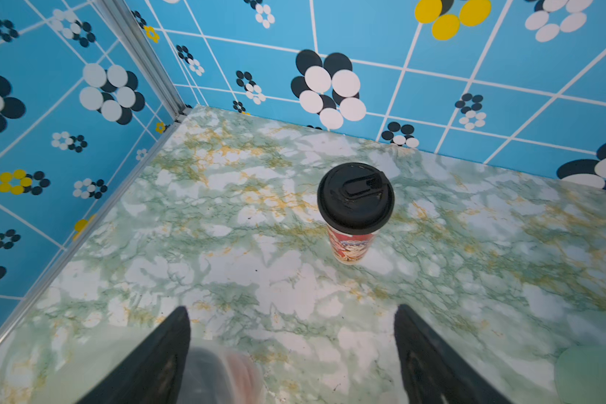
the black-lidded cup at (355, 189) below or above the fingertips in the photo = above
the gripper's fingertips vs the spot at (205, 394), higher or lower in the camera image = higher
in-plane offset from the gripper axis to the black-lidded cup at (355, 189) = 79 millimetres to the right and 47 millimetres down
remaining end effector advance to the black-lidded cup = 186 millimetres
